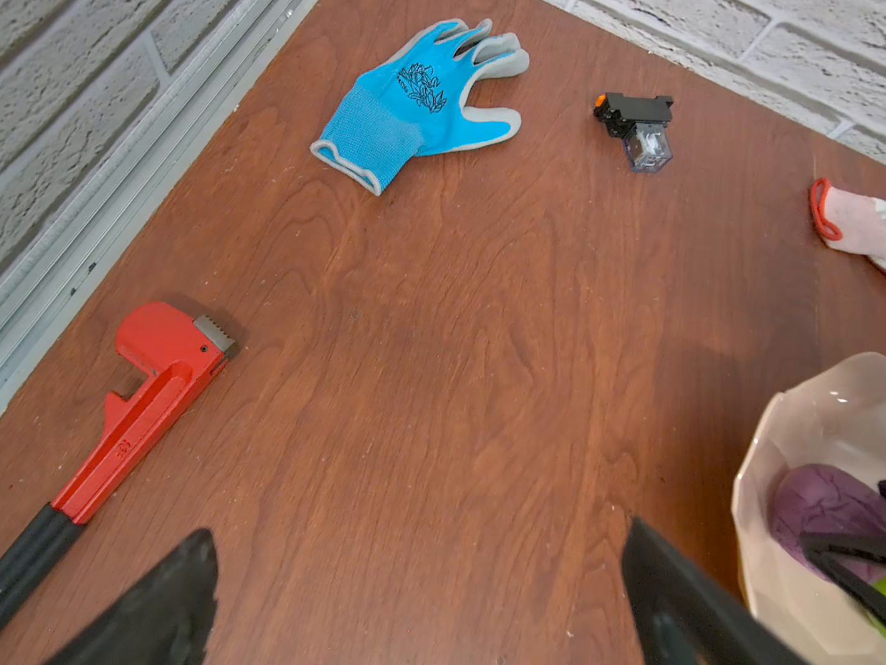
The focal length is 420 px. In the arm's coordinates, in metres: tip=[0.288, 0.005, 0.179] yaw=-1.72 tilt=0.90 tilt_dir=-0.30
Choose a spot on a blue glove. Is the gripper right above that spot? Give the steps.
Blue glove: pixel (405, 115)
Where the gripper would land: (371, 512)
Gap right in the picture ≈ 0.014 m
Gap up in the picture ≈ 0.280 m
Picture right, in the arm's axes = (cos(yaw), sin(yaw)) = (cos(-1.72), sin(-1.72)) = (-0.149, -0.989)
Picture up, in the arm's axes = (-sin(yaw), cos(yaw)) = (0.989, -0.149)
Move = gap right · picture right + gap up · picture up = 0.014 · (-0.149, -0.989) + 0.280 · (0.989, -0.149) = (0.275, -0.056) m
New position = tip + move = (0.288, 0.005) + (0.275, -0.056) = (0.563, -0.051) m
Distance to move = √(0.275² + (-0.056)²) = 0.281 m
Lined up (within 0.02 m)? 0.281 ≥ 0.02, so no
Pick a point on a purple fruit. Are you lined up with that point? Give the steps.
Purple fruit: pixel (823, 500)
Where the gripper would land: (371, 512)
Gap right in the picture ≈ 0.266 m
Gap up in the picture ≈ 0.006 m
Picture right, in the arm's axes = (cos(yaw), sin(yaw)) = (cos(-1.72), sin(-1.72)) = (-0.149, -0.989)
Picture up, in the arm's axes = (-sin(yaw), cos(yaw)) = (0.989, -0.149)
Move = gap right · picture right + gap up · picture up = 0.266 · (-0.149, -0.989) + 0.006 · (0.989, -0.149) = (-0.034, -0.264) m
New position = tip + move = (0.288, 0.005) + (-0.034, -0.264) = (0.254, -0.259) m
Distance to move = √((-0.034)² + (-0.264)²) = 0.266 m
Lined up (within 0.02 m)? 0.266 ≥ 0.02, so no
